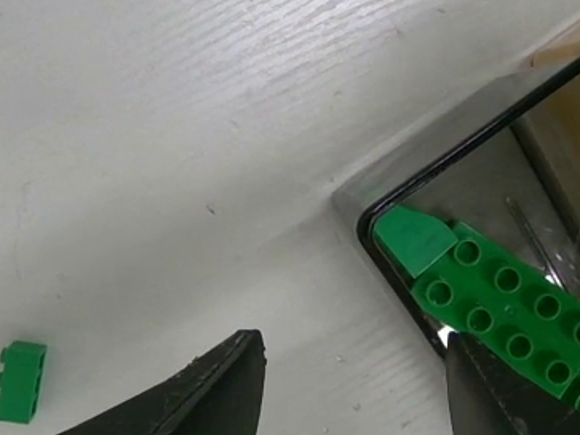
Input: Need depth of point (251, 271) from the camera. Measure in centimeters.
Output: 20.6 cm
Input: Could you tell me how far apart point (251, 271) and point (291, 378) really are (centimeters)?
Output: 4.0 cm
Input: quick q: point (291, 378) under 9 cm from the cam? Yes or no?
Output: no
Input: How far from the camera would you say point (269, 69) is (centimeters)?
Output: 19.7 cm
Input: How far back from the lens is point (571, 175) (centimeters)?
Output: 20.8 cm
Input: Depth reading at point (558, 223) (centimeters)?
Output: 21.1 cm
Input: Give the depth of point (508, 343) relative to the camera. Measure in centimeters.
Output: 19.3 cm
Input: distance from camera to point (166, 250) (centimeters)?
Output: 20.3 cm
